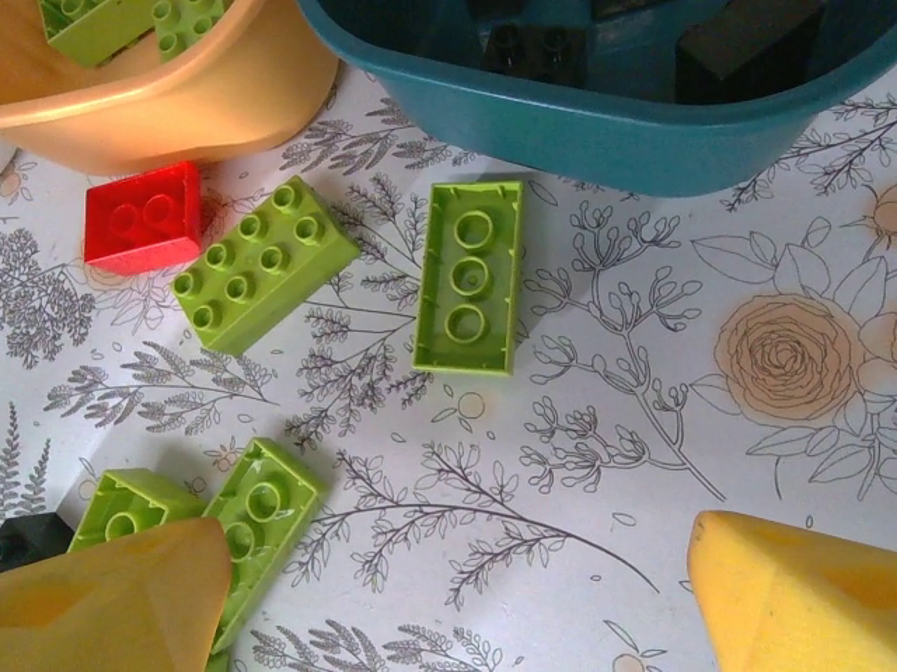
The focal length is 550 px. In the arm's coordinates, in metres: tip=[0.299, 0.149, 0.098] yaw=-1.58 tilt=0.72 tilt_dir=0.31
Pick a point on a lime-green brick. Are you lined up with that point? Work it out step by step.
Lime-green brick: pixel (269, 500)
Spot straight below the gripper: (529, 508)
Offset right in the picture ≈ -0.087 m
Offset up in the picture ≈ 0.003 m
Picture right, in the arm's axes = (cos(yaw), sin(yaw)) = (cos(-1.58), sin(-1.58)) = (-0.009, -1.000)
Picture up, in the arm's axes = (-sin(yaw), cos(yaw)) = (1.000, -0.009)
Move = offset right × picture right + offset up × picture up = -0.087 × (-0.009, -1.000) + 0.003 × (1.000, -0.009) = (0.004, 0.087) m
Target = tip + move = (0.299, 0.149) + (0.004, 0.087) = (0.303, 0.236) m
Length of the move = √(0.004² + 0.087²) = 0.087 m
Lined up (within 0.02 m)? 0.087 ≥ 0.02, so no
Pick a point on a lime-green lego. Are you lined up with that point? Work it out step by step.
Lime-green lego: pixel (288, 248)
Spot straight below the gripper: (529, 508)
Offset right in the picture ≈ -0.076 m
Offset up in the picture ≈ 0.088 m
Picture right, in the arm's axes = (cos(yaw), sin(yaw)) = (cos(-1.58), sin(-1.58)) = (-0.009, -1.000)
Picture up, in the arm's axes = (-sin(yaw), cos(yaw)) = (1.000, -0.009)
Move = offset right × picture right + offset up × picture up = -0.076 × (-0.009, -1.000) + 0.088 × (1.000, -0.009) = (0.089, 0.075) m
Target = tip + move = (0.299, 0.149) + (0.089, 0.075) = (0.388, 0.224) m
Length of the move = √(0.089² + 0.075²) = 0.116 m
Lined up (within 0.02 m)? 0.116 ≥ 0.02, so no
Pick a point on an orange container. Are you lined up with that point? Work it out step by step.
Orange container: pixel (244, 90)
Spot straight below the gripper: (529, 508)
Offset right in the picture ≈ -0.079 m
Offset up in the picture ≈ 0.134 m
Picture right, in the arm's axes = (cos(yaw), sin(yaw)) = (cos(-1.58), sin(-1.58)) = (-0.009, -1.000)
Picture up, in the arm's axes = (-sin(yaw), cos(yaw)) = (1.000, -0.009)
Move = offset right × picture right + offset up × picture up = -0.079 × (-0.009, -1.000) + 0.134 × (1.000, -0.009) = (0.135, 0.078) m
Target = tip + move = (0.299, 0.149) + (0.135, 0.078) = (0.434, 0.227) m
Length of the move = √(0.135² + 0.078²) = 0.156 m
Lined up (within 0.02 m)? 0.156 ≥ 0.02, so no
